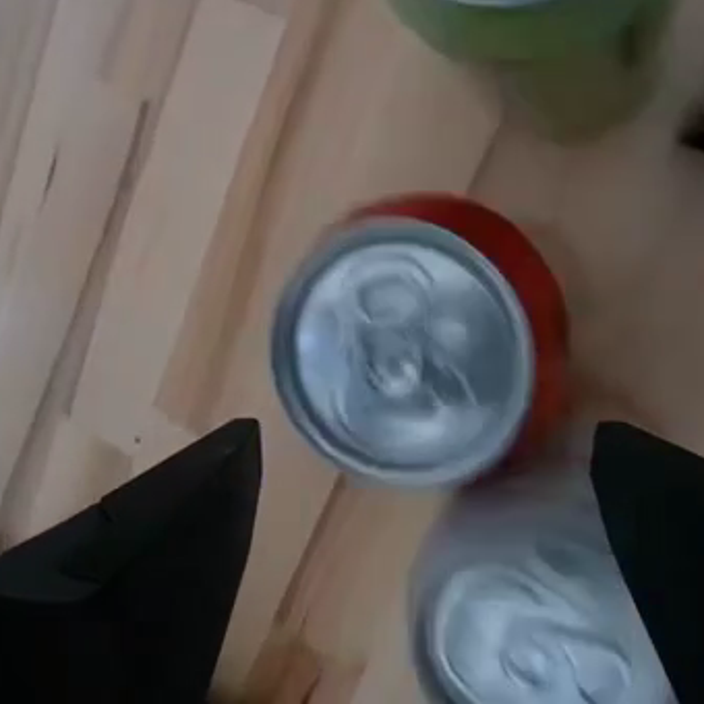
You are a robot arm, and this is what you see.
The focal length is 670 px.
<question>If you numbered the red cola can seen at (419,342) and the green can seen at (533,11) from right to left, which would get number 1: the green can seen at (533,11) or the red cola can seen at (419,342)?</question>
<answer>the green can</answer>
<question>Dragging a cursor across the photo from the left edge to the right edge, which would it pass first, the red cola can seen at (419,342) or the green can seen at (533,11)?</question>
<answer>the red cola can</answer>
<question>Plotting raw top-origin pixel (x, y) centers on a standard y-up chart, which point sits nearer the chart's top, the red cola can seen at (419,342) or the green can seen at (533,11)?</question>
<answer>the red cola can</answer>
